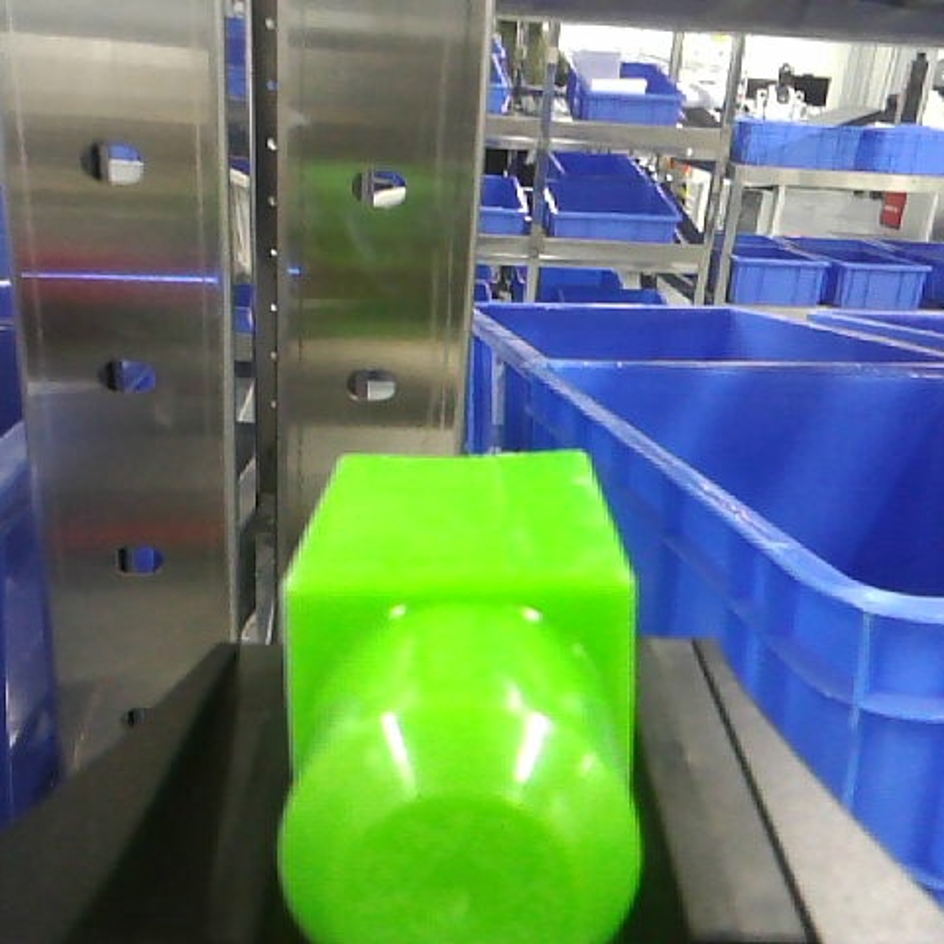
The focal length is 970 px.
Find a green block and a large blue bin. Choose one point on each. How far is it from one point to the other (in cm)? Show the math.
Green block: at (459, 604), depth ≈ 9.0 cm
Large blue bin: at (878, 535), depth ≈ 67.2 cm
Difference in the image plane ≈ 30.2 cm
Depth difference = 67.2 - 9.0 = 58.2 cm
Distance = √(difference in the image plane² + depth difference²) = √(30.2² + 58.2²) = 65.6 cm
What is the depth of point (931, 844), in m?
0.27
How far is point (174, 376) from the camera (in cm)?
23.5
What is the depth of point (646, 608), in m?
0.42
